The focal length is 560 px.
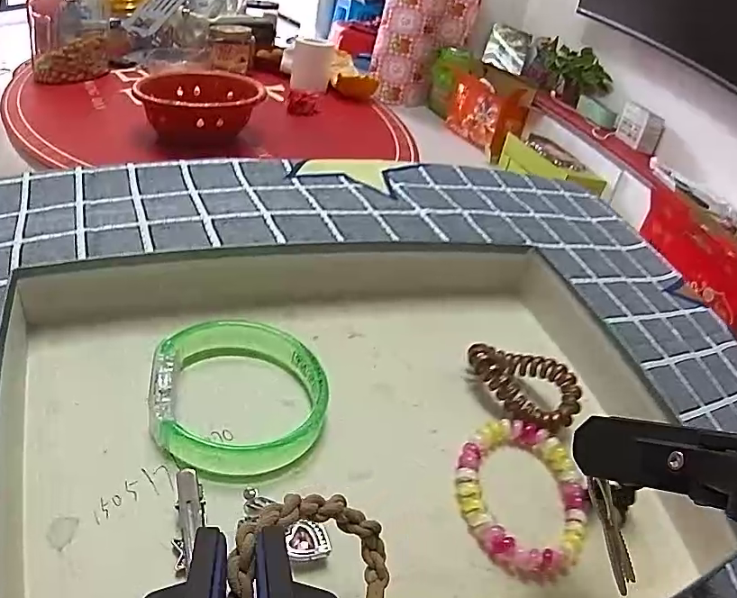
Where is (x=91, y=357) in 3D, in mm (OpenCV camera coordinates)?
(-120, 23, 220)

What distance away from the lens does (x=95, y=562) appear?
0.493 ft

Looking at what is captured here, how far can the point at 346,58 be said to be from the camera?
1062 millimetres

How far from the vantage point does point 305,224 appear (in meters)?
0.353

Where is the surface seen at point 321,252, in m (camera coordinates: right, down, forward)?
(-0.023, -0.023, 0.274)

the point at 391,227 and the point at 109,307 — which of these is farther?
the point at 391,227

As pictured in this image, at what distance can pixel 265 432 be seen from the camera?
21.0 cm

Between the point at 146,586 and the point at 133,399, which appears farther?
the point at 133,399

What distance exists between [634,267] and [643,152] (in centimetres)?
183.3

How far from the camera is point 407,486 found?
0.680 feet

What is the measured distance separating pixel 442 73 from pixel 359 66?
1.362 ft

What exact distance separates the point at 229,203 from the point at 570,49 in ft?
7.900

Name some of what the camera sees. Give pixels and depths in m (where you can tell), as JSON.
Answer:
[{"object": "heart charm", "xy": [304, 539], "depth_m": 0.175}, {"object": "silver clip", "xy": [187, 506], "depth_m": 0.166}, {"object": "tray", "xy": [282, 263], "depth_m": 0.266}, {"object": "green bangle", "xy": [241, 398]}, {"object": "braided brown bracelet", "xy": [368, 551]}]

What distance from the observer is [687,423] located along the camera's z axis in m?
0.298

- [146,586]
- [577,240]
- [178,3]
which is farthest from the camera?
[178,3]

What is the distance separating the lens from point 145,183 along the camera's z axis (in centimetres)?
36.4

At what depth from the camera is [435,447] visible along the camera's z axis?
0.744 feet

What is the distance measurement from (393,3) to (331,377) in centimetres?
252.0
